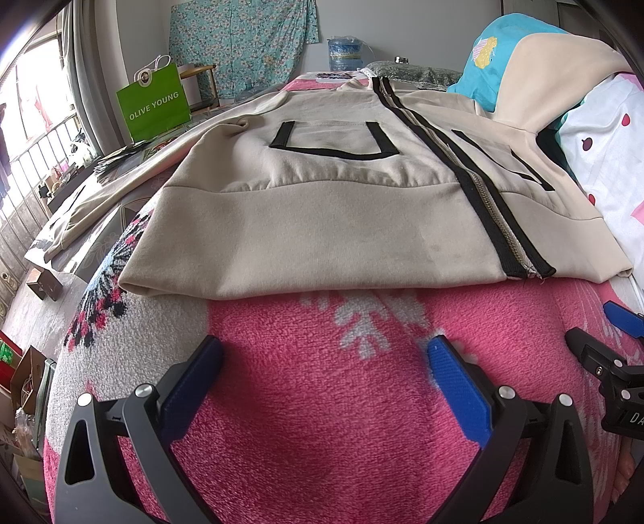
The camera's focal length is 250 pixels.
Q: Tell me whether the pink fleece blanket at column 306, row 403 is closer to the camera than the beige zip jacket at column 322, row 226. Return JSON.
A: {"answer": true}
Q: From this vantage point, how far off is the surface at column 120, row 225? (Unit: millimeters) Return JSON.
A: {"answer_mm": 225}
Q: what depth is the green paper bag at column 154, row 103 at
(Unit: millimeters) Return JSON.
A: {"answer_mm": 536}
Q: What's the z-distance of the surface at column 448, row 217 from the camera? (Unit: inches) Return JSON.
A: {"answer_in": 6.1}
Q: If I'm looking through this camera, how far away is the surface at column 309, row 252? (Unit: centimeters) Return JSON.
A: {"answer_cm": 13.2}
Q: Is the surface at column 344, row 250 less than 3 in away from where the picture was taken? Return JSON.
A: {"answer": false}
